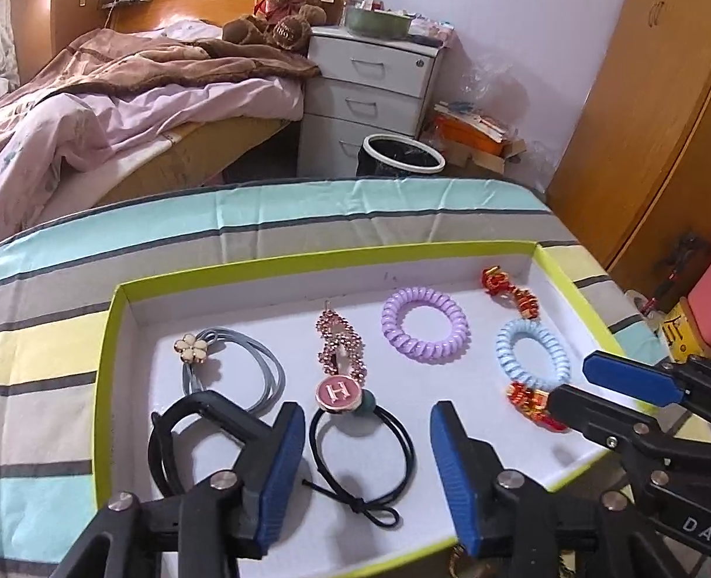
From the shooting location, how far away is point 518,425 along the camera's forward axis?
0.171 meters

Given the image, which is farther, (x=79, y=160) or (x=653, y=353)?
(x=79, y=160)

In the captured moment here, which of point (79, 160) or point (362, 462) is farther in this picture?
point (79, 160)

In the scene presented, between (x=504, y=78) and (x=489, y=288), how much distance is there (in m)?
1.397

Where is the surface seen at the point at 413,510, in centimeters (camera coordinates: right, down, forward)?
(2.5, 9.7, 13.5)

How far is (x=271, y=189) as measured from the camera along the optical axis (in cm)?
28.7

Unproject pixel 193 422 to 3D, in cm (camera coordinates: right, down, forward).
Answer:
(-7.7, 6.1, 14.8)

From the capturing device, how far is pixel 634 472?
8.2 cm

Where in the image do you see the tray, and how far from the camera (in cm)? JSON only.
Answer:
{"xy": [106, 377], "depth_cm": 12.9}

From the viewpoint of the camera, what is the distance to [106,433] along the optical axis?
0.114 metres

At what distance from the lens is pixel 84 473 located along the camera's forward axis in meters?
0.117

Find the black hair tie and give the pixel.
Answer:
[363,450]

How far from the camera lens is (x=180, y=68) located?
0.766 metres

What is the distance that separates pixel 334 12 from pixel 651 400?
1.427 metres

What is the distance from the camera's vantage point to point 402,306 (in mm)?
215

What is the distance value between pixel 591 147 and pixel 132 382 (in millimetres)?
1410

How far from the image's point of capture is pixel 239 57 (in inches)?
34.88

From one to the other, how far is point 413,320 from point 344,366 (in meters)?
0.056

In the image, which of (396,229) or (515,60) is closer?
(396,229)
